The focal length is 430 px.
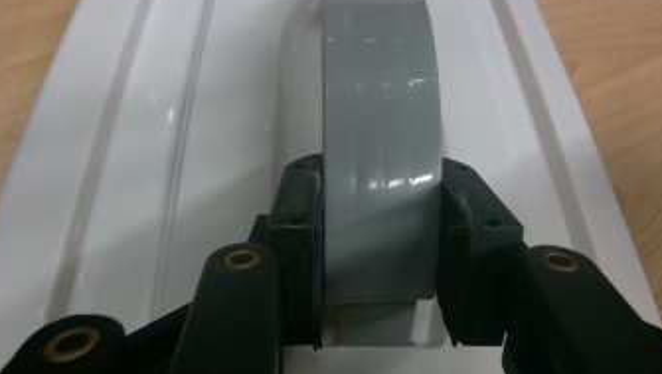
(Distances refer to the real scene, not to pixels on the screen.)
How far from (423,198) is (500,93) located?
0.374 feet

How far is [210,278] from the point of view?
0.07 metres

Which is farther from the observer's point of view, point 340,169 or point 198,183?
point 198,183

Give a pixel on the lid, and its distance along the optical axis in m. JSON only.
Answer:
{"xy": [163, 139], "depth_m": 0.138}

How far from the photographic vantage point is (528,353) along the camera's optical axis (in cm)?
6.7

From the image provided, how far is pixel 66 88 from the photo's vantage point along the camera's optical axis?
136 millimetres

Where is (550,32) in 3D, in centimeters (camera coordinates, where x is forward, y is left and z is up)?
(20.6, -10.7, 7.5)

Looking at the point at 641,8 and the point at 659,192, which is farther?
the point at 641,8

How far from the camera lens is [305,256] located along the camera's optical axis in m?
0.08

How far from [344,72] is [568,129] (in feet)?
0.44

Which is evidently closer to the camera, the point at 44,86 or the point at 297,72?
the point at 44,86

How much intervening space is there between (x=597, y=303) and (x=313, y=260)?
0.147 feet

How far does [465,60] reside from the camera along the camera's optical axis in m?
0.18

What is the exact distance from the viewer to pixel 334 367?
0.10m

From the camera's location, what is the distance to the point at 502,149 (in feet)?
0.56

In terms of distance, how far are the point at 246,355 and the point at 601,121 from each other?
0.656 ft

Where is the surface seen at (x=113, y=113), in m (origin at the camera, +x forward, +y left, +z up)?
(0.137, 0.070, 0.023)

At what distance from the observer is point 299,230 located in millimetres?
75
